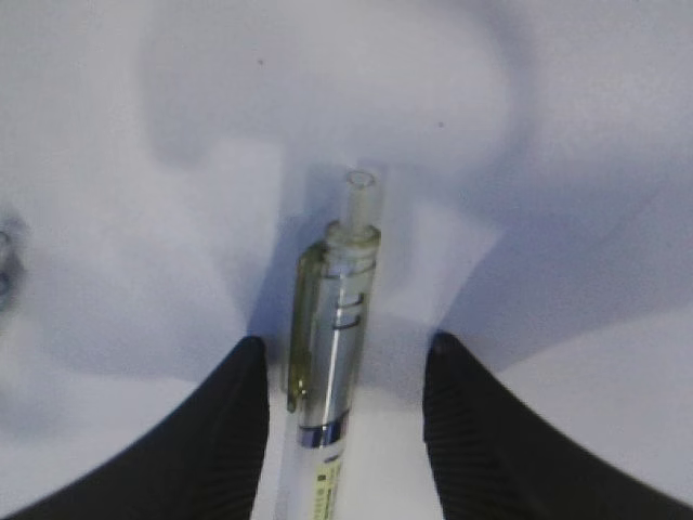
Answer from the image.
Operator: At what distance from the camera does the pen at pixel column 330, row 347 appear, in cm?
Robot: 11.0 cm
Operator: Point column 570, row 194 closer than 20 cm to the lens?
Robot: yep
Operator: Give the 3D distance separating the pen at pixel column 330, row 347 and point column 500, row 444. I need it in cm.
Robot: 4.3 cm
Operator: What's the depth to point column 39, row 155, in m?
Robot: 0.105 m
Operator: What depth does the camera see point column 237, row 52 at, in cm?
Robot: 9.4 cm
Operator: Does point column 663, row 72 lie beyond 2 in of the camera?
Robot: yep
